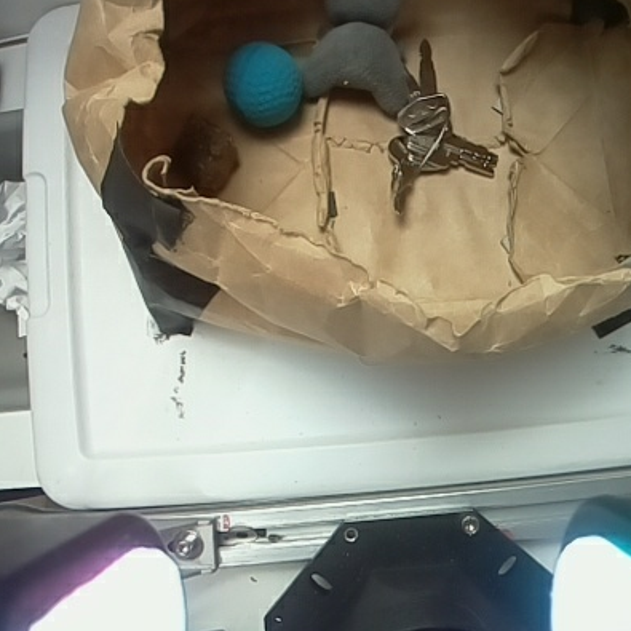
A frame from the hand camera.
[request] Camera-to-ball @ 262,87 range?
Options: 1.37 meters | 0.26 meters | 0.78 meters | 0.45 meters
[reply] 0.26 meters
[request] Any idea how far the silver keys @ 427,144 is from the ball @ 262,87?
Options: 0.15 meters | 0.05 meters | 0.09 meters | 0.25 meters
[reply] 0.09 meters
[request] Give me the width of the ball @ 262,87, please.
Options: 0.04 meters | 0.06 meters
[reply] 0.04 meters
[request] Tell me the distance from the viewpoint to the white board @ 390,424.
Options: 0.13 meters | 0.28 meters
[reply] 0.28 meters
